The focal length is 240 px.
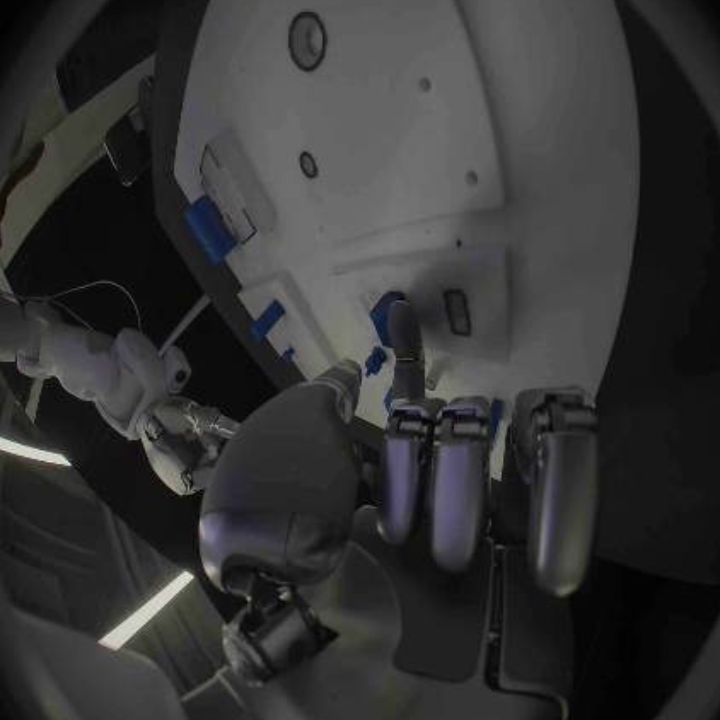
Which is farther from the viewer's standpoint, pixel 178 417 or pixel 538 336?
pixel 178 417

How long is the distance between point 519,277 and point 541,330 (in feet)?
0.084

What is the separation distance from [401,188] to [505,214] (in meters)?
0.043

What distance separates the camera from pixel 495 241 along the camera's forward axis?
8.4 cm

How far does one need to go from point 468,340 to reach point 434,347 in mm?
26

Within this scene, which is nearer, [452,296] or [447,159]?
[447,159]

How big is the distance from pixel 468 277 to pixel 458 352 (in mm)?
45

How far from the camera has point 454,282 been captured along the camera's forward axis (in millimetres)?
101

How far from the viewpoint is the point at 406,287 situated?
0.123 metres

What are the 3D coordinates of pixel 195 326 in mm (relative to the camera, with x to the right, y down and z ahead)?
(-1035, -179, 1259)

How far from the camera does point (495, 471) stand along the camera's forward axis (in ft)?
0.661

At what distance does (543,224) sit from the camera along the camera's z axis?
66 mm

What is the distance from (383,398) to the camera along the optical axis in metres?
0.269

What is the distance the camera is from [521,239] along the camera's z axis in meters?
0.076

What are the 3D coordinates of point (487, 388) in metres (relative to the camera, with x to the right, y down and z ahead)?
(0.086, 0.015, 0.143)

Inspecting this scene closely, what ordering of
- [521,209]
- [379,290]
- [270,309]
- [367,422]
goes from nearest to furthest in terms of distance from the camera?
[521,209], [379,290], [270,309], [367,422]

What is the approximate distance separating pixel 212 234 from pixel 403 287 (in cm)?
21.4

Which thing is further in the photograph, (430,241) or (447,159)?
(430,241)

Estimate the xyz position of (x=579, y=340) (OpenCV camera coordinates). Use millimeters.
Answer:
(102, -9, 79)

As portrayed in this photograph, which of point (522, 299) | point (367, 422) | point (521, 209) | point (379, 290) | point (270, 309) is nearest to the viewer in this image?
point (521, 209)

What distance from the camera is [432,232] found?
3.99 inches

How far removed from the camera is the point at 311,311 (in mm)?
233

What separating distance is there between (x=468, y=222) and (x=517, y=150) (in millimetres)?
33
